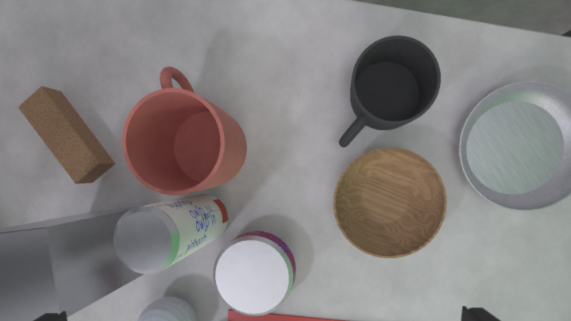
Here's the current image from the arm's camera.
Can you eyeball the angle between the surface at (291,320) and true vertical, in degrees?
90 degrees
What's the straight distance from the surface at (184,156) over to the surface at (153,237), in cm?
15.0 centimeters
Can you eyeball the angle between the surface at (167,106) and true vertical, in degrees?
1 degree
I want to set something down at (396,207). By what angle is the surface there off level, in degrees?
0 degrees
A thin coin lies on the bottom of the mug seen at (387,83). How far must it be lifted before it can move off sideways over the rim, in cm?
6.2 centimeters
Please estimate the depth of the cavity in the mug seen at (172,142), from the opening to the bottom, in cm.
8.7 centimeters
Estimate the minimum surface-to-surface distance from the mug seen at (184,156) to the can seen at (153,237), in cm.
0.5 centimeters
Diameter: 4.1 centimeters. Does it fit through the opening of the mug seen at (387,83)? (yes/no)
yes
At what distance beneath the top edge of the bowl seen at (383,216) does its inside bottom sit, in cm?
3.3 centimeters
